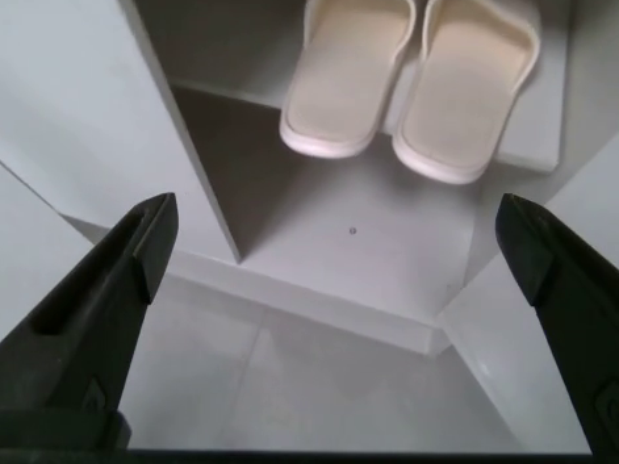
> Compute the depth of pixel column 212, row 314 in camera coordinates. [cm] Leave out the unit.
65.5
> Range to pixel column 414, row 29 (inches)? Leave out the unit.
13.7
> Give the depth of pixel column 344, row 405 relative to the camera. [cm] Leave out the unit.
59.7
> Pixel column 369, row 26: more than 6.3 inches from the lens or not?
Yep.
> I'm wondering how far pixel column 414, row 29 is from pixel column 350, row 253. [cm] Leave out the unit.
26.0
